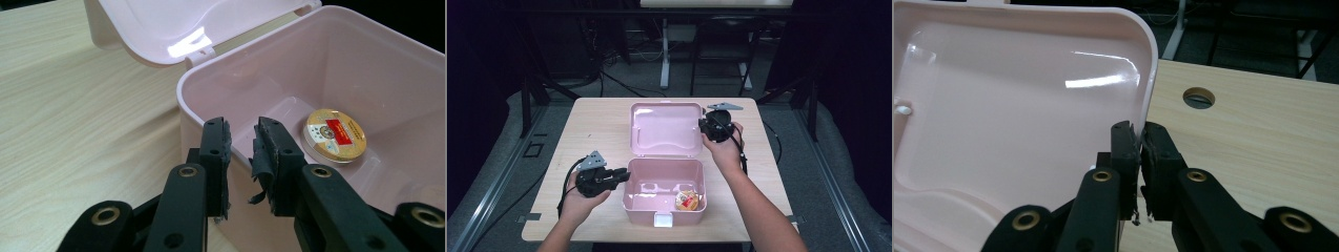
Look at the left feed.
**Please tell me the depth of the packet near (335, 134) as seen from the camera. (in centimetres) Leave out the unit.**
25.6

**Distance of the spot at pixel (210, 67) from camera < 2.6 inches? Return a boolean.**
false

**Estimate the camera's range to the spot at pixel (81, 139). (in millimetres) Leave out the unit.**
238

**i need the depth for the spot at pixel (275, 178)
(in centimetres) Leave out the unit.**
7.9

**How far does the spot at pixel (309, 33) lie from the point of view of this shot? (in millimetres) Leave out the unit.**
234

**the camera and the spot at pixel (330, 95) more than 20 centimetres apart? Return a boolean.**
true

